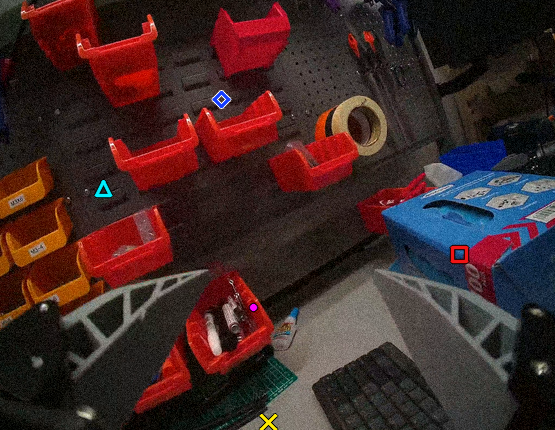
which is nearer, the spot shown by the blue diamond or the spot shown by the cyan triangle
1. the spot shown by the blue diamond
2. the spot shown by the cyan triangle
2
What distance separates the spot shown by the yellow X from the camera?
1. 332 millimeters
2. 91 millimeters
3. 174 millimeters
1
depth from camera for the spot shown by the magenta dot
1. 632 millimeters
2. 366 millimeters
2
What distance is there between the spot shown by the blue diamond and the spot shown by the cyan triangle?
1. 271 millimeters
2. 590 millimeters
1
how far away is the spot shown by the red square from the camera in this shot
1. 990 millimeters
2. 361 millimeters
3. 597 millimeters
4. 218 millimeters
4
